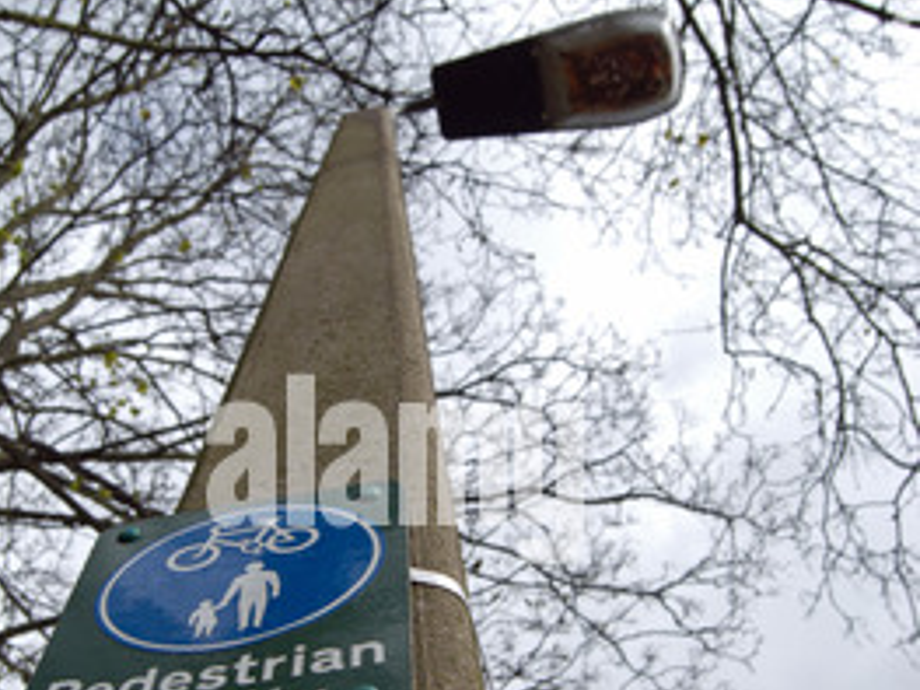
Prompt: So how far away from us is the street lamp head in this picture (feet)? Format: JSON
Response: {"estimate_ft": 9}

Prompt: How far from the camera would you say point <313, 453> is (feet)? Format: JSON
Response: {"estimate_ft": 6}

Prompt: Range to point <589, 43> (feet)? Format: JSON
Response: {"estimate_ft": 9}

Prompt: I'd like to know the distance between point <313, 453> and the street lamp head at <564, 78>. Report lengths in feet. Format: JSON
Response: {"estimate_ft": 4}

